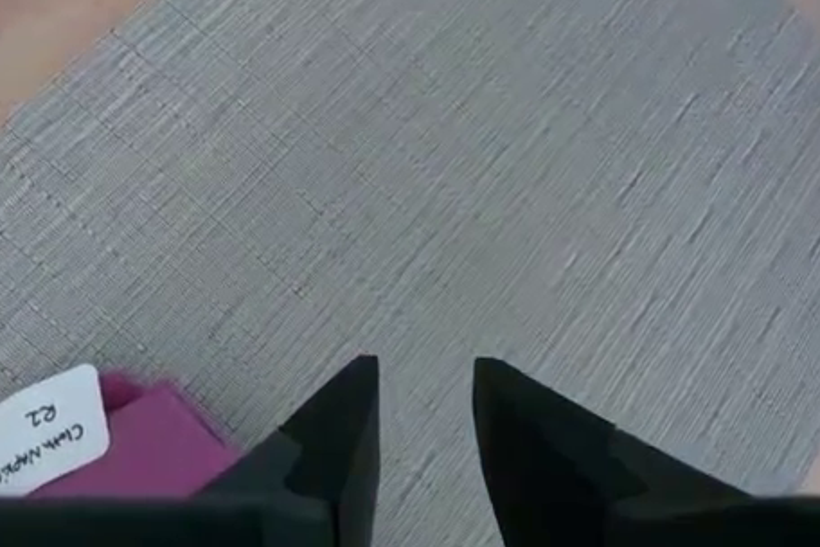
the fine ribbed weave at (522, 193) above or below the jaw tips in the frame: Above.
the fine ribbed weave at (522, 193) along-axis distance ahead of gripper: 16.5 cm.
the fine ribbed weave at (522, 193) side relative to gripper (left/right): Right.
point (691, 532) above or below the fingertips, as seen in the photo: Below.
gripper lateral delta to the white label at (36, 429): Left 13.1 cm.
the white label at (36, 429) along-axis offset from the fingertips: 7.6 cm.
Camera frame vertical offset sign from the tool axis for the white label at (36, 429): Down.
